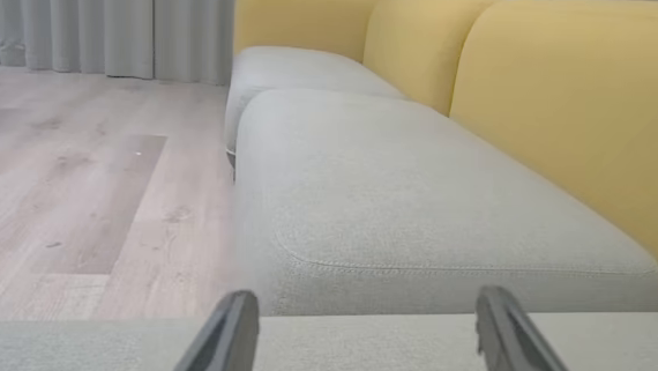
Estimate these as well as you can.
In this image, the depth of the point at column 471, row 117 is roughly 1.55 meters.
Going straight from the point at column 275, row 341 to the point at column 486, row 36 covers 1.32 meters.
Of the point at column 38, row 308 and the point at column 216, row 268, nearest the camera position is the point at column 38, row 308.
